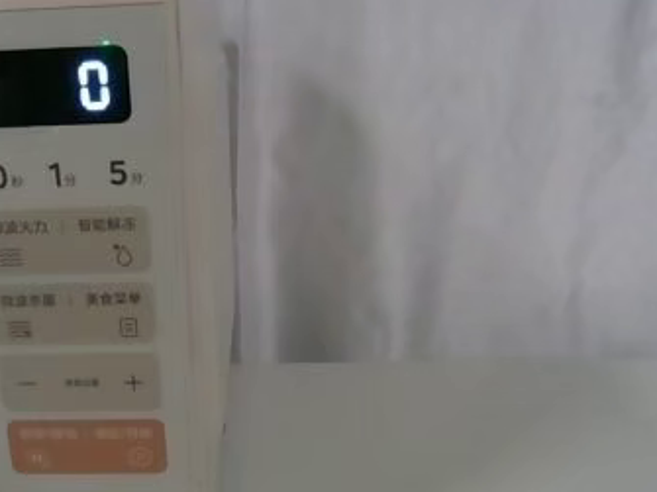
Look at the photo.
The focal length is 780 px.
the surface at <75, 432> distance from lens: 10.7 inches
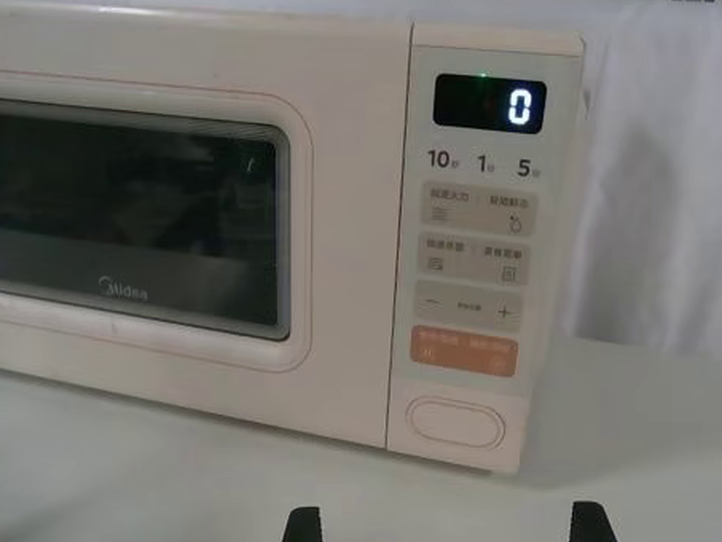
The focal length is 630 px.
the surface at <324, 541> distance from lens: 12.7 inches
